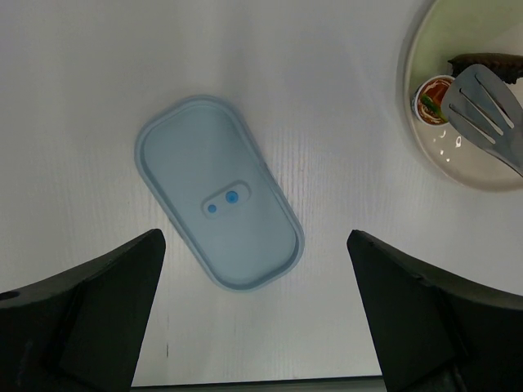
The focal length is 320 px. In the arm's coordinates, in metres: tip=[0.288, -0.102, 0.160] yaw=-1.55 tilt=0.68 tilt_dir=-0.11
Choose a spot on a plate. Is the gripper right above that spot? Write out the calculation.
Plate: at (456, 28)
Spot straight below the gripper: (243, 189)
Gap right in the picture ≈ 0.186 m
Gap up in the picture ≈ 0.145 m
Picture right, in the arm's axes = (cos(yaw), sin(yaw)) = (cos(-1.55), sin(-1.55)) = (0.021, -1.000)
Picture up, in the arm's axes = (-sin(yaw), cos(yaw)) = (1.000, 0.021)
Move = gap right × picture right + gap up × picture up = 0.186 × (0.021, -1.000) + 0.145 × (1.000, 0.021) = (0.149, -0.183) m
Goal = tip + move = (0.288, -0.102) + (0.149, -0.183) = (0.437, -0.285) m
Length of the move = √(0.149² + (-0.183)²) = 0.236 m
Lined up (within 0.02 m)? 0.236 ≥ 0.02, so no
